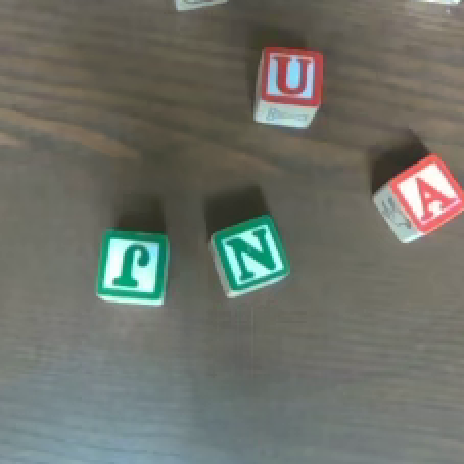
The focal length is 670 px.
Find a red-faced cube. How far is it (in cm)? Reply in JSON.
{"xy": [420, 201], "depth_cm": 31.6}
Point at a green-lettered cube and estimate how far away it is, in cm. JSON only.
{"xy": [133, 256], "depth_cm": 30.2}
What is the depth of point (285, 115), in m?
0.340
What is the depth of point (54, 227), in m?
0.335
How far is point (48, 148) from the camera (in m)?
0.347
